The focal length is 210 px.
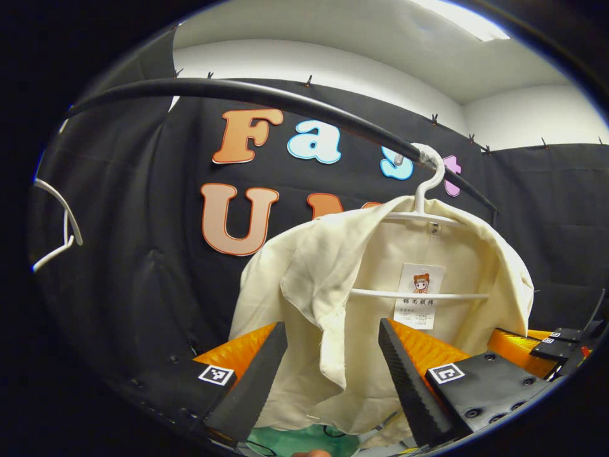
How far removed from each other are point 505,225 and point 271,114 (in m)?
1.323

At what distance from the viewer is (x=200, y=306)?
0.841 metres

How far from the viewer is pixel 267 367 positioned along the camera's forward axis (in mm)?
90

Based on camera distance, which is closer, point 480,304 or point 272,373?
point 272,373

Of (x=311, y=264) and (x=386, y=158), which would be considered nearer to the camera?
(x=311, y=264)

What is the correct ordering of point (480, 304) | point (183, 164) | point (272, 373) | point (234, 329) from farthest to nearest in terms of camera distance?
point (183, 164), point (234, 329), point (480, 304), point (272, 373)

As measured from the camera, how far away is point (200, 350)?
2.615ft

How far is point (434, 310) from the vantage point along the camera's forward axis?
0.568 feet

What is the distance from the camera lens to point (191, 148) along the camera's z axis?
2.512ft

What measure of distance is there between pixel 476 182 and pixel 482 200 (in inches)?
26.49

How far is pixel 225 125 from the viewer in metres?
0.787

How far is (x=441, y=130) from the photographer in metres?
0.797

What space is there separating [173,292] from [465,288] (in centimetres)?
104.0

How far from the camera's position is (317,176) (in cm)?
82.4

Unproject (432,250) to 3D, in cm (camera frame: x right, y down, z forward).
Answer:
(13.9, 2.8, 19.0)

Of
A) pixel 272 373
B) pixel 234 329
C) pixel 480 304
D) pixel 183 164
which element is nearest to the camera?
pixel 272 373

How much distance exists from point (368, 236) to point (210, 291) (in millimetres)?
857

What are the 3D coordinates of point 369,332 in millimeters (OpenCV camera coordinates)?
(69, 132, 191)

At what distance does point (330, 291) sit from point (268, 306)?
0.097 metres

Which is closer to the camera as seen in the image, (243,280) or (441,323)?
(441,323)

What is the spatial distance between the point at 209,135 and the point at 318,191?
600 mm

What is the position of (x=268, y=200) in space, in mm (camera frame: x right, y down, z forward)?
(-146, -128, 800)

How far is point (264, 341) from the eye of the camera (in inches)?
4.35
